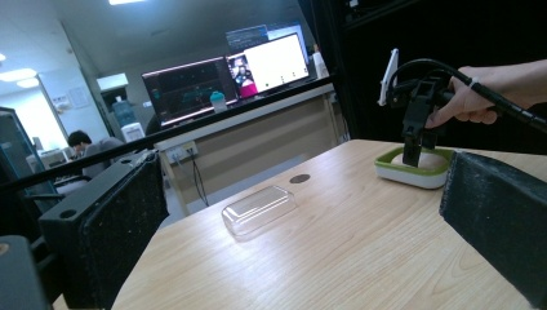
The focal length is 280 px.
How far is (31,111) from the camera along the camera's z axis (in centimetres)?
367.7

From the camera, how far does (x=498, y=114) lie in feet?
1.216

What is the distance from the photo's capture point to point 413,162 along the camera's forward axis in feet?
1.462

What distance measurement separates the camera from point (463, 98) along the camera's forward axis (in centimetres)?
37.4
